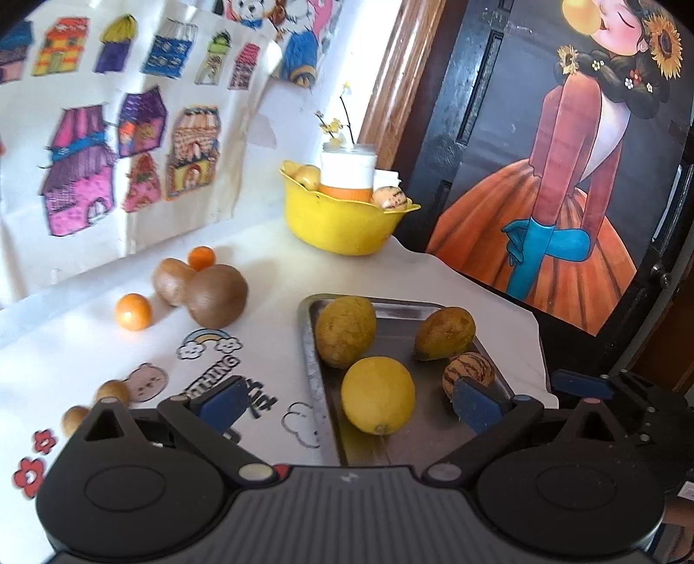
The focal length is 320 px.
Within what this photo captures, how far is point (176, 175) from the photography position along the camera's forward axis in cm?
29.3

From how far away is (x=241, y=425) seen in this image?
21.0 cm

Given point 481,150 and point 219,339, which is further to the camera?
point 481,150

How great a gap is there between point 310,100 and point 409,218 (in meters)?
0.43

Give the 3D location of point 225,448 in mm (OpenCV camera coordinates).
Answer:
(-29, 35, 66)

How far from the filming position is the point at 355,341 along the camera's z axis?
270mm

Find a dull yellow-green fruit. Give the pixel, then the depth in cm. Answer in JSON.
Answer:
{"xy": [345, 331], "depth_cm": 27.0}

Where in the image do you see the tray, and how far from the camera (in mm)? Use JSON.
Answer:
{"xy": [393, 307], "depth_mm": 382}

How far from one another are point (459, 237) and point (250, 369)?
0.68 meters

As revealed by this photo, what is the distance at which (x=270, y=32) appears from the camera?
29.4 cm

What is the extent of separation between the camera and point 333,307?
285 mm

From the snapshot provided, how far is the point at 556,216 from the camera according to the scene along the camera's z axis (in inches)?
26.31

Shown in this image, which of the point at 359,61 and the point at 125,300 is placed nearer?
the point at 125,300

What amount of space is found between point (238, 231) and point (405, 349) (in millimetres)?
300

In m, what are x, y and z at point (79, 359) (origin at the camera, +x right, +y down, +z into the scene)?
(-0.222, 0.049, 0.192)

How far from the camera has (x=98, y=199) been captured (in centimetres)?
21.6

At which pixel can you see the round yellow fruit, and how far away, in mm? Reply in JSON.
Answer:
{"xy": [378, 395], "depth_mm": 216}

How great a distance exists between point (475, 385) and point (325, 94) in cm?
53.9

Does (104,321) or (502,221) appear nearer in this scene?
(104,321)

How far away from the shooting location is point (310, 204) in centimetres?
41.5

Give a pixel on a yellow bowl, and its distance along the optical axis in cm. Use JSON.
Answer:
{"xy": [343, 221], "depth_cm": 42.1}
